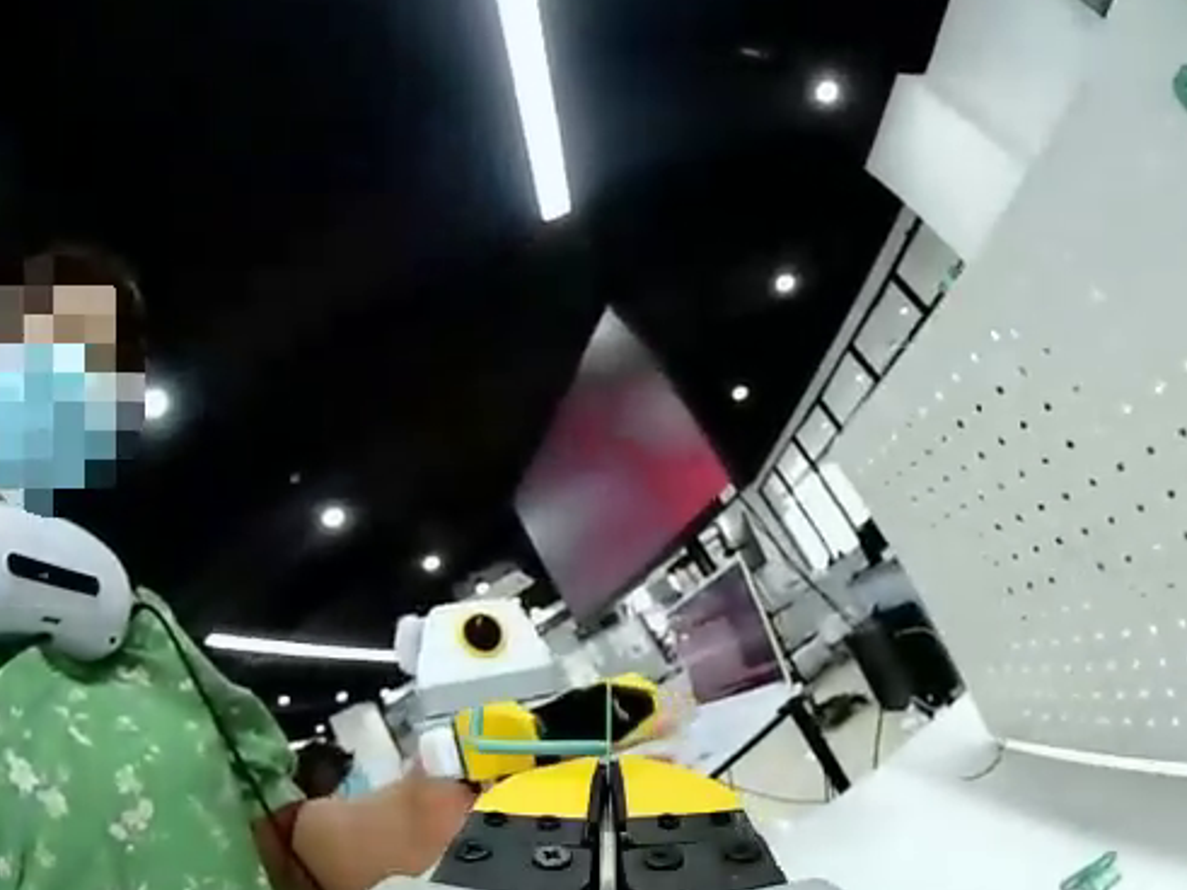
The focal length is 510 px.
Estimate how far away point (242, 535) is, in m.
2.94
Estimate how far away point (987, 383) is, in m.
0.24
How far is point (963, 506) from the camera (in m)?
0.33
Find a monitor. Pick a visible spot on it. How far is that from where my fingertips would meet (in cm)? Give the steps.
Where the fingertips would meet: pixel (650, 730), depth ~ 12.8 cm
Monitor: pixel (721, 630), depth ~ 91.8 cm
Ahead = object depth - fingertip depth = 91.8 - 12.8 = 79.0 cm
Right of the fingertips ~ 19.9 cm
Down from the fingertips ~ 14.6 cm
Straight-line distance = sqrt(ahead**2 + right**2 + down**2) = sqrt(79.0**2 + 19.9**2 + 14.6**2) = 82.8 cm
